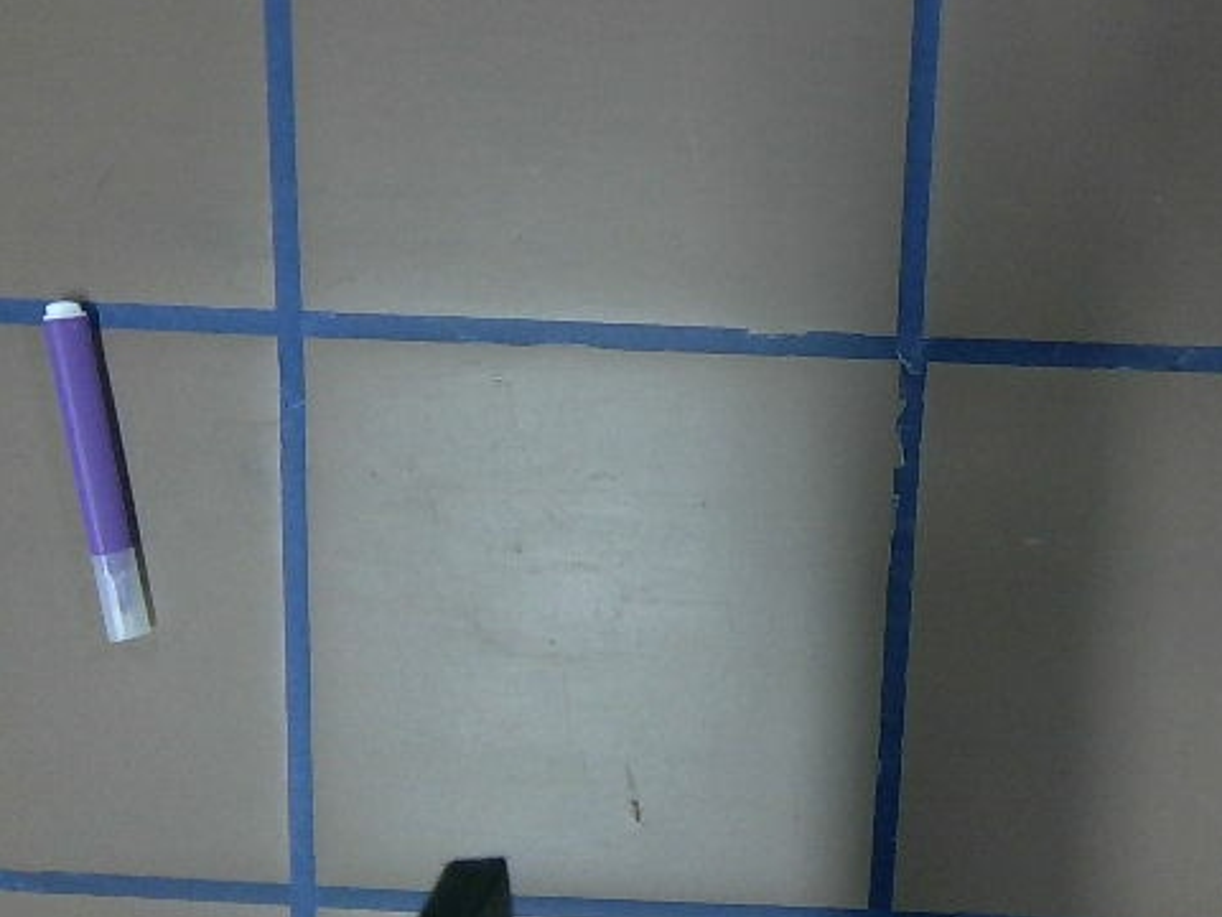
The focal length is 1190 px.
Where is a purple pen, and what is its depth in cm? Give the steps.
Location: (67, 332)
Opposite edges: (62, 300), (132, 637)
Apparent size = sqrt((132 - 62)^2 + (637 - 300)^2) = 344 px
Physical size: about 13.6 cm
Depth = focal length * physical size / apparent size = 1190 * 13.6 / 344 = 47.0 cm
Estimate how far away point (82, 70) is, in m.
0.44
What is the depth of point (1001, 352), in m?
0.46
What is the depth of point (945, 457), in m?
0.46
